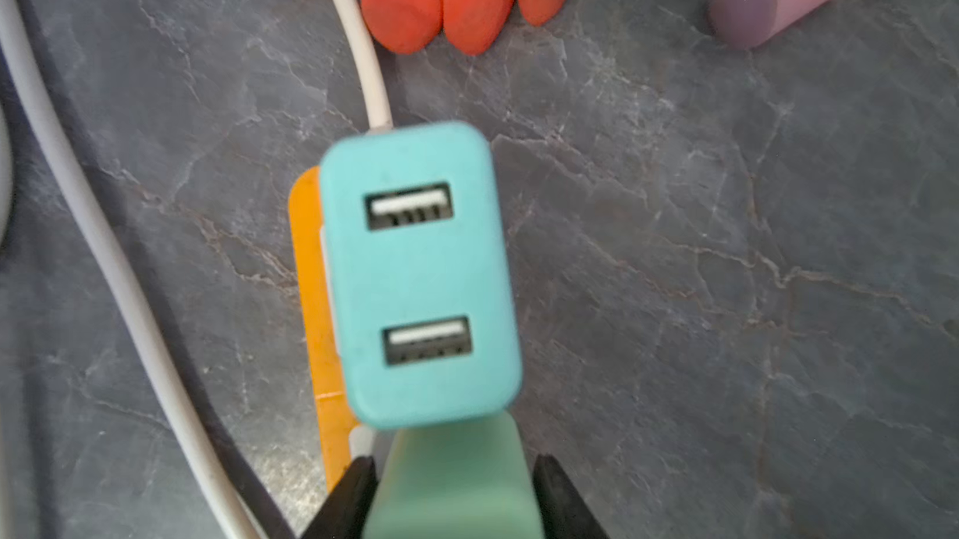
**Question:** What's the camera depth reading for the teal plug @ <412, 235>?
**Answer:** 57 mm

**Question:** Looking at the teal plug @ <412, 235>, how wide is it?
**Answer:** 26 mm

